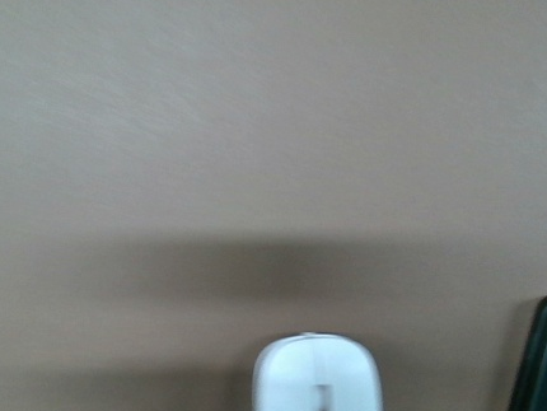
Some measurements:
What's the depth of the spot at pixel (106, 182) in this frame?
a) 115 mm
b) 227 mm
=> b
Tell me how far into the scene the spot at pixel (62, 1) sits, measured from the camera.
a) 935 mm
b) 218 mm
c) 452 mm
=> b
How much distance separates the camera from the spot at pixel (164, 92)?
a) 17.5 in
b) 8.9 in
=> b
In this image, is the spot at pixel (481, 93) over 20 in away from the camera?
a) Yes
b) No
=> b
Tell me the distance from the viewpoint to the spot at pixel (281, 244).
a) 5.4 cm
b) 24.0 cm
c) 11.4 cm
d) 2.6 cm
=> b
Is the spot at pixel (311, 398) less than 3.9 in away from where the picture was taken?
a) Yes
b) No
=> b
